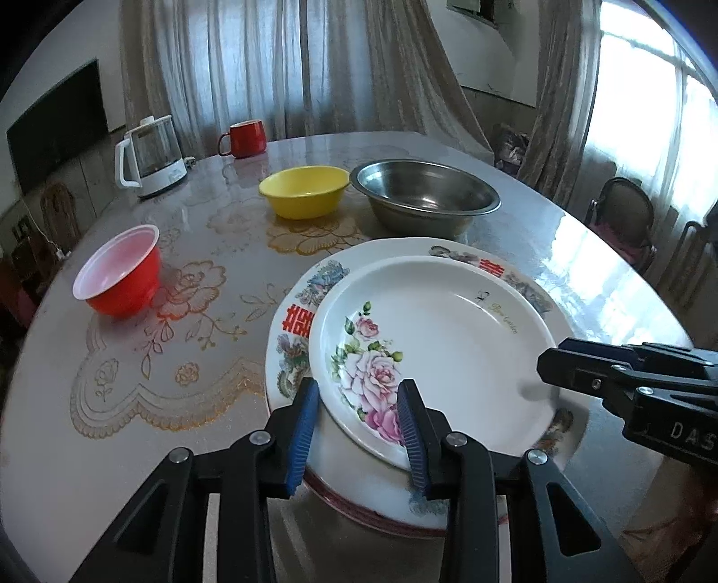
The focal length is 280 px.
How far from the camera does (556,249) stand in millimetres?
293

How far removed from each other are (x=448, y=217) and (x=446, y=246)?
1.73 inches

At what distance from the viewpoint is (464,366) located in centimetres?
16.0

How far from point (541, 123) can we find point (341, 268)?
2.505 m

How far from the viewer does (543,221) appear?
13.80 inches

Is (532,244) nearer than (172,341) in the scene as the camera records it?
No

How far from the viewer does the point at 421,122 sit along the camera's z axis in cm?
139.1

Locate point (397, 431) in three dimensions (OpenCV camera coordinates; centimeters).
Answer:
(2.1, 6.0, 12.9)

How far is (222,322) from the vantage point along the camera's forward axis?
0.668 ft

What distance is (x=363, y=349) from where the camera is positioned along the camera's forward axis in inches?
6.43

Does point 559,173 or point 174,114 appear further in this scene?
point 559,173

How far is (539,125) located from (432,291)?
2.482 metres

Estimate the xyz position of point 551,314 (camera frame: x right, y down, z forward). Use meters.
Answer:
(0.137, 0.001, 0.158)

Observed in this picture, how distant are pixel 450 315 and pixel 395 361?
5.4 centimetres

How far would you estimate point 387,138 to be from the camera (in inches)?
25.31

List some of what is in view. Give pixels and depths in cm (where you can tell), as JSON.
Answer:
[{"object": "red bowl", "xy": [118, 273]}, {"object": "larger red-character plate", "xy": [492, 269], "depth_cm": 18.9}, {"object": "rose-patterned plate", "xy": [431, 350], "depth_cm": 16.8}, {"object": "kettle", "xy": [150, 157], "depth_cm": 38.0}]

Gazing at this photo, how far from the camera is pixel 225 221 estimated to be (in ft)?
1.053
